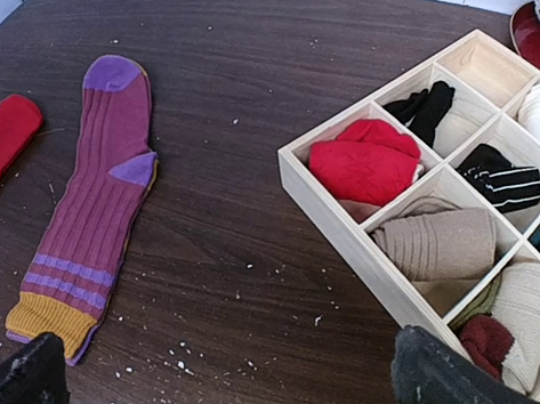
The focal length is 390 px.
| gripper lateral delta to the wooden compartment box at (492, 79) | 27.7 cm right |
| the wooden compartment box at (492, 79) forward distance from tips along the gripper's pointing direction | 27.5 cm |
